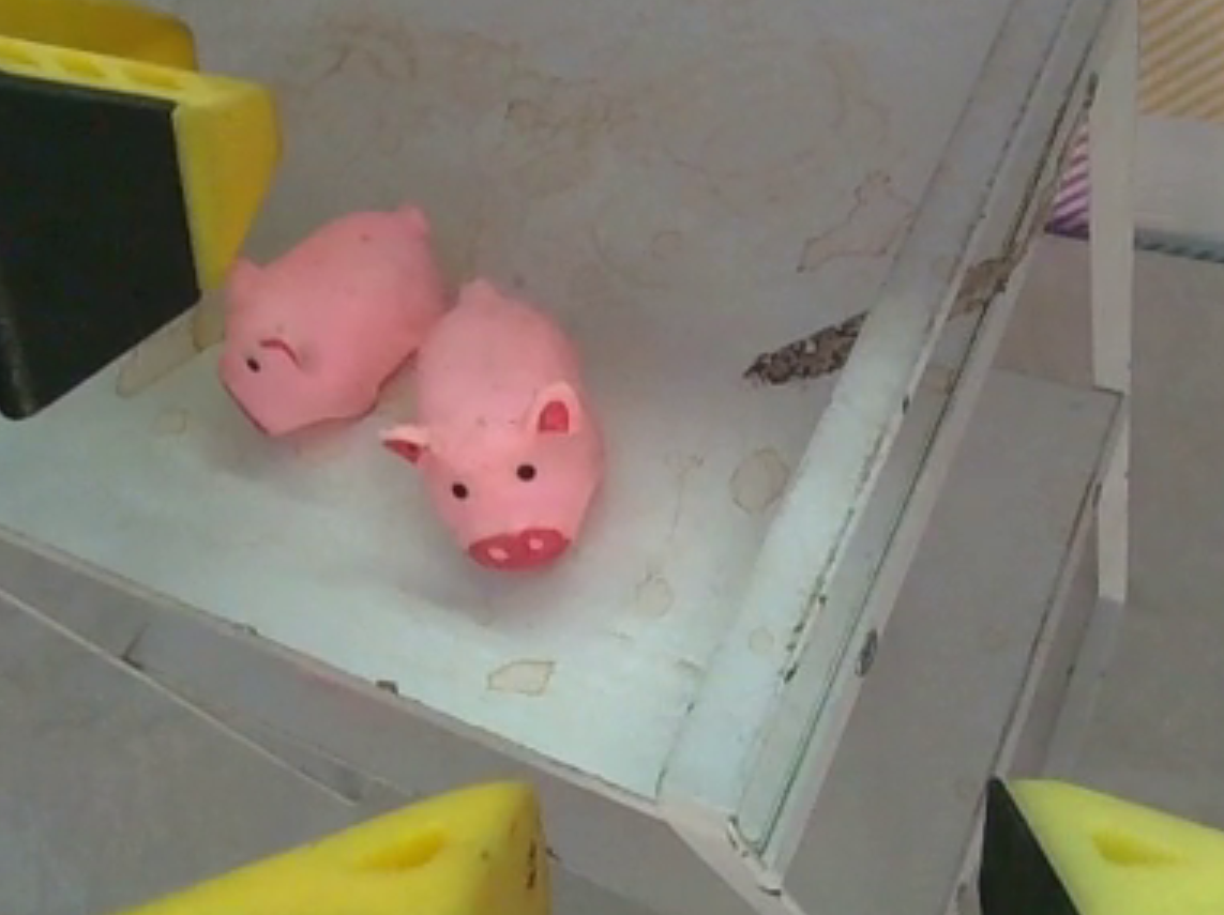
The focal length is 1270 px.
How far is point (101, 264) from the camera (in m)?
0.204
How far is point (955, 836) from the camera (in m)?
0.341
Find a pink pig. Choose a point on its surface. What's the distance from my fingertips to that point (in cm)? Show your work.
Where the fingertips would meet: at (763, 846), depth ≈ 9.3 cm
Pink pig: at (505, 438), depth ≈ 20.2 cm
Ahead = object depth - fingertip depth = 20.2 - 9.3 = 10.9 cm
Right of the fingertips ≈ -3.9 cm
Down from the fingertips ≈ -2.4 cm
Total distance = √(ahead² + right² + down²) = √(10.9² + (-3.9)² + (-2.4)²) = 11.8 cm
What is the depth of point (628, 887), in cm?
35.4
